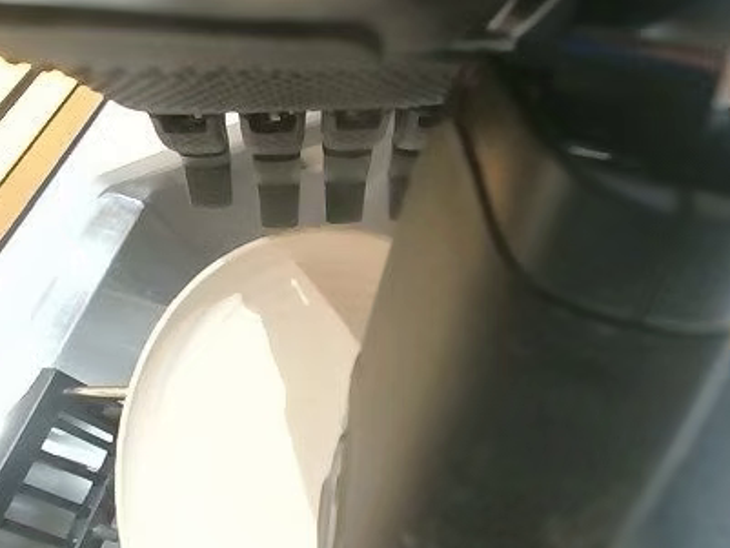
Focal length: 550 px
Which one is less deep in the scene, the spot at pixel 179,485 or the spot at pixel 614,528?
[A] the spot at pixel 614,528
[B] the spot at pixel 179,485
[A]
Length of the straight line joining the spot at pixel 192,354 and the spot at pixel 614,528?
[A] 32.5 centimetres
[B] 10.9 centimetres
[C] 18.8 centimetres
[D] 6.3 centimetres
[C]
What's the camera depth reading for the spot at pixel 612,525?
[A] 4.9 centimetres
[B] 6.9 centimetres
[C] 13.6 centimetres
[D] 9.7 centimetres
[B]
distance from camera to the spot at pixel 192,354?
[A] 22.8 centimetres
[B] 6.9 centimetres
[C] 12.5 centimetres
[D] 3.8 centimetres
[A]
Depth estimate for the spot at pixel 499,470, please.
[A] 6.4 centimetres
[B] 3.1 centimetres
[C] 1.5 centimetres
[A]
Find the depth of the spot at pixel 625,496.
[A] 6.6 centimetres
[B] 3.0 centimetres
[A]
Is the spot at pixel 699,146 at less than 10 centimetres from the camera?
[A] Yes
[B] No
[A]
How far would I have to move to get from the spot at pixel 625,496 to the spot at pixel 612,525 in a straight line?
0.6 centimetres
